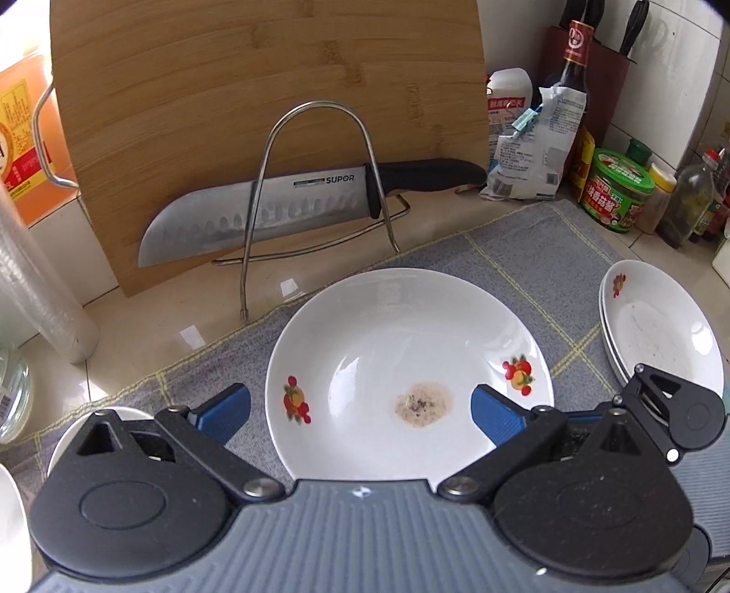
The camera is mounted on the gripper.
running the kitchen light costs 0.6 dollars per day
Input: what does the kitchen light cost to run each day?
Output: 0.6 dollars
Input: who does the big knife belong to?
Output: can't tell from the photo
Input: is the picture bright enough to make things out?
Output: yeah, it's well lit and easy to see.
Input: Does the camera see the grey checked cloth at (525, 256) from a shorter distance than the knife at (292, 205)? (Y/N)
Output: N
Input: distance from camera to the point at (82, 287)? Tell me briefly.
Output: Around 0.242 m.
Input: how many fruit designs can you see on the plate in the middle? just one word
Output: two
